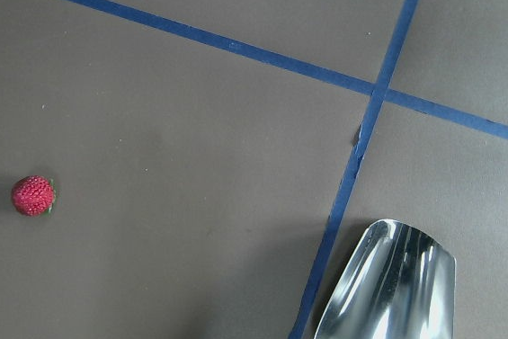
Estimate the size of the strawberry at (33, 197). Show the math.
Real span ~ 3.1 cm
Opposite edges: (27, 176), (39, 214)
Span in the image = sqrt((39 - 27)**2 + (214 - 176)**2) = 40 px
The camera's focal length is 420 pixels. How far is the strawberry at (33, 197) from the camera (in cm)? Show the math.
Depth = focal length * real span / span in the image = 420 * 3.1 / 40 = 32.5 cm
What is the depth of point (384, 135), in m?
0.33
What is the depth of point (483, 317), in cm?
32.5
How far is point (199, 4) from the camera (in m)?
0.34
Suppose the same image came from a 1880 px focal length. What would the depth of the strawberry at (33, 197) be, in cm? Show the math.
Depth = focal length * real span / span in the image = 1880 * 3.1 / 40 = 145.7 cm
